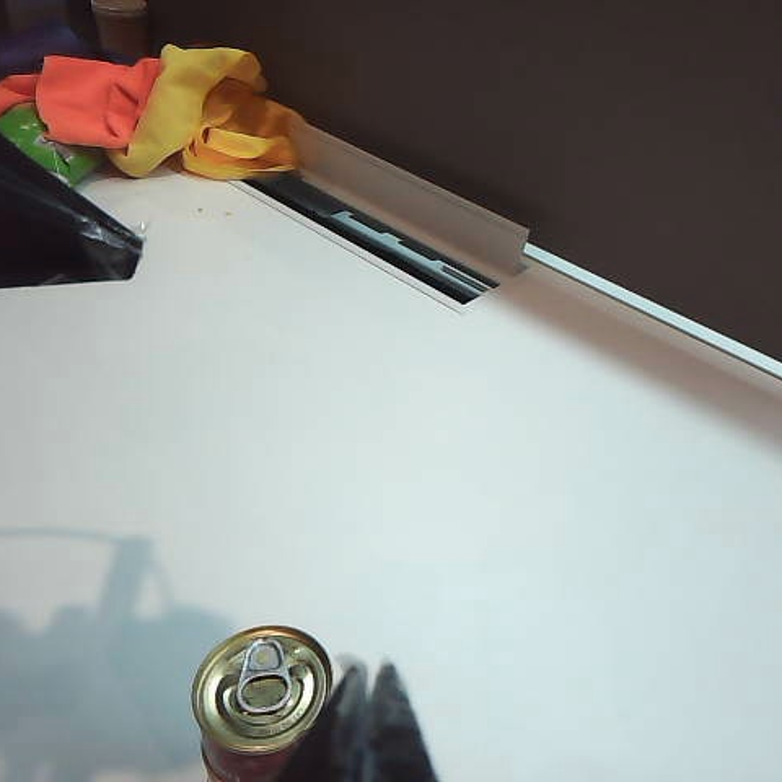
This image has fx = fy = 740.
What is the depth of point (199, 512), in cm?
49.5
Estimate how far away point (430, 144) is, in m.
0.846
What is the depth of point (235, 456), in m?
0.540
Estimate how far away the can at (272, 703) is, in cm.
27.9
